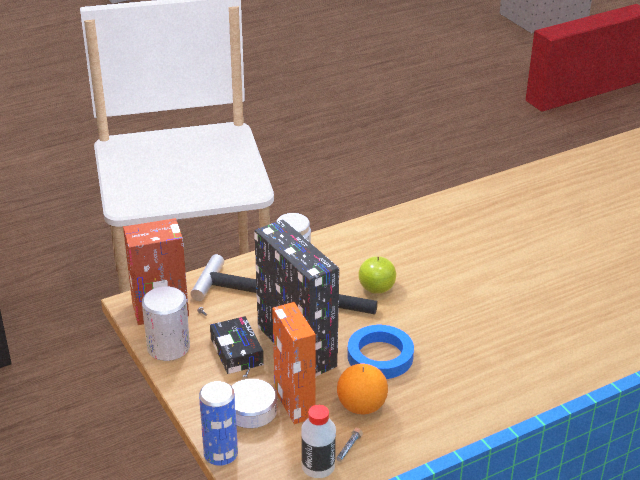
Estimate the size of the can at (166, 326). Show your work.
Actual size ≈ 12.6 cm
Opposite edges: (163, 287), (169, 360)
Size in the image = √((169 − 163)² + (360 − 287)²) = 73 px
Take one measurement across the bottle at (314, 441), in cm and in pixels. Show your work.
Actual size ≈ 5.1 cm
Opposite edges: (301, 441), (335, 441)
Size in the image = 335 − 301 = 34 px
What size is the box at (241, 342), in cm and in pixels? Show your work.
Actual size ≈ 7.3 cm
Opposite edges: (216, 349), (257, 339)
Size in the image = √((257 − 216)² + (349 − 339)²) = 42 px
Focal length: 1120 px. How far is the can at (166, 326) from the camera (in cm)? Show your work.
Depth = focal length × actual size ÷ size in the image = 1120 × 12.6 ÷ 73 = 193.3 cm
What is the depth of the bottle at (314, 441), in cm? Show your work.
Depth = focal length × actual size ÷ size in the image = 1120 × 5.1 ÷ 34 = 168.0 cm
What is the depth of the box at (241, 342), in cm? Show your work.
Depth = focal length × actual size ÷ size in the image = 1120 × 7.3 ÷ 42 = 194.7 cm
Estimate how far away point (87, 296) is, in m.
3.298
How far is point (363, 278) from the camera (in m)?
2.039
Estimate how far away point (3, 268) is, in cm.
340.5
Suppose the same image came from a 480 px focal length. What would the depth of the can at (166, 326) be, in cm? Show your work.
Depth = focal length × actual size ÷ size in the image = 480 × 12.6 ÷ 73 = 82.8 cm
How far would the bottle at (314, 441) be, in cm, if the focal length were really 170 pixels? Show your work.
Depth = focal length × actual size ÷ size in the image = 170 × 5.1 ÷ 34 = 25.5 cm
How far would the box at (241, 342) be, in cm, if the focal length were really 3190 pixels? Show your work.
Depth = focal length × actual size ÷ size in the image = 3190 × 7.3 ÷ 42 = 554.5 cm
